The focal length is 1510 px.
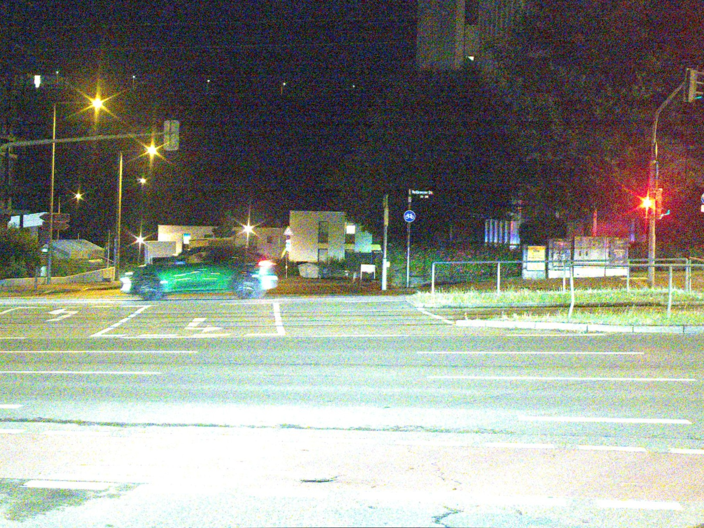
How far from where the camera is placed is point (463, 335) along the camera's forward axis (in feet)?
77.7

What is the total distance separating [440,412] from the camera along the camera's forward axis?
1399 centimetres

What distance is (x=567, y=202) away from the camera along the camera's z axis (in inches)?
2017

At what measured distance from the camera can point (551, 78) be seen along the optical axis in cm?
5282

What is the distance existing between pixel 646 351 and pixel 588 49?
115 feet

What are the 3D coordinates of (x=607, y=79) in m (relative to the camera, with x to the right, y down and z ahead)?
(10.71, -7.69, 63.14)

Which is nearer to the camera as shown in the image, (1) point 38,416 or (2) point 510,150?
(1) point 38,416

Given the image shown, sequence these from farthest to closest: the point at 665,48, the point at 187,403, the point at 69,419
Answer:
the point at 665,48
the point at 187,403
the point at 69,419

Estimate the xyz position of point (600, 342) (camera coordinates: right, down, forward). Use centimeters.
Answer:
(364, 113, 2208)

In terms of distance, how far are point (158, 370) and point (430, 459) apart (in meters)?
7.31

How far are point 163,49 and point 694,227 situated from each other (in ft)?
104

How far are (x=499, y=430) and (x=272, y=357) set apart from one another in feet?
24.1

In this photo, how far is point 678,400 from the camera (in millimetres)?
15234

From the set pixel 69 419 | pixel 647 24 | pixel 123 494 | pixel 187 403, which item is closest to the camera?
pixel 123 494

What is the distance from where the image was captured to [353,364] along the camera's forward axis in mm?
18723

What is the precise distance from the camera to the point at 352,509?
8954 millimetres

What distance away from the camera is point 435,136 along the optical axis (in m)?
57.6

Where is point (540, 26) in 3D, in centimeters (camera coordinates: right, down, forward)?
(680, -851, 5438)

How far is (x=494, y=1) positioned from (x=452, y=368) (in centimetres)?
5980

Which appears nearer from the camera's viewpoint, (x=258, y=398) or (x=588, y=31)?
(x=258, y=398)

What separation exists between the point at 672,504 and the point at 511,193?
4960 cm

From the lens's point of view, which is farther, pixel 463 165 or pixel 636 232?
pixel 636 232

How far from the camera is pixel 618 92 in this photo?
51072mm
